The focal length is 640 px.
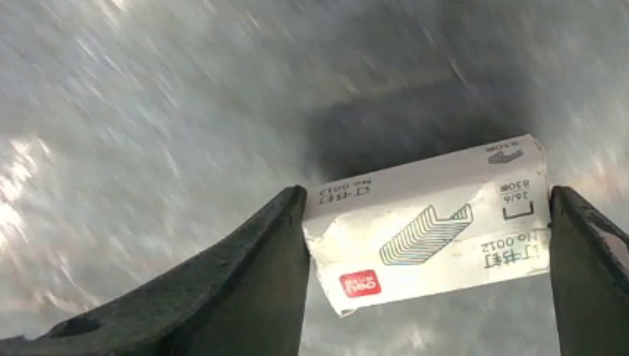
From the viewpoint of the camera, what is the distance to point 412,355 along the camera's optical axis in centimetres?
20.1

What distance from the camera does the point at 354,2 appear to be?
5.20 inches

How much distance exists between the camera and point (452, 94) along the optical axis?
0.472 feet

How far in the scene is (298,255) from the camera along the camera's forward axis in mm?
132

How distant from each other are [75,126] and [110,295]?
0.06 m

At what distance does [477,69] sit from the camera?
5.48 inches

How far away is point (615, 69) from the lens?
0.14m

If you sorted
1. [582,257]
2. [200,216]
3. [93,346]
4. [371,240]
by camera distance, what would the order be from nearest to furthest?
[93,346]
[582,257]
[371,240]
[200,216]

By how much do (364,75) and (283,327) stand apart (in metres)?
0.06

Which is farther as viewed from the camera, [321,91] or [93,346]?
[321,91]

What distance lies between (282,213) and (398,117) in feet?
0.13

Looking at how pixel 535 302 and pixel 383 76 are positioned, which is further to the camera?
pixel 535 302

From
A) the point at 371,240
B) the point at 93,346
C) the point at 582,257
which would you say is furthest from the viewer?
the point at 371,240

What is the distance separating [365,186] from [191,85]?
0.04 metres

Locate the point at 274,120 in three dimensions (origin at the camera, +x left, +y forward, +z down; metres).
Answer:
(0.009, 0.152, -0.014)

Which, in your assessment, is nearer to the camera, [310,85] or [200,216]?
[310,85]

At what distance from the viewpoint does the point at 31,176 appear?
0.17 meters

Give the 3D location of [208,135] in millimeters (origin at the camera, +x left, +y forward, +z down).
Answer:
(24, 155, -10)

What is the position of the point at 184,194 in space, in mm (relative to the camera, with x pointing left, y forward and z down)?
(31, 166, 4)

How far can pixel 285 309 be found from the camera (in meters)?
0.12

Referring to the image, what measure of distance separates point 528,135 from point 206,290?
0.298 ft

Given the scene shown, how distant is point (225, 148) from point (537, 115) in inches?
2.95

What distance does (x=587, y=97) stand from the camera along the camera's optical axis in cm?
14.2
